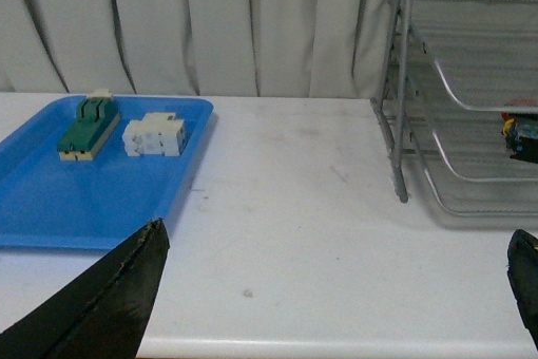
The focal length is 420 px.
Teleop here, how wide is the white terminal block seen at 154,136 so I can set the jaws?
a) 0.083 m b) 0.305 m c) 0.159 m
Answer: a) 0.083 m
Where along the depth axis is the green-and-cream switch block seen at 89,128, counting from the camera?
a) 0.590 m b) 0.362 m
Answer: a) 0.590 m
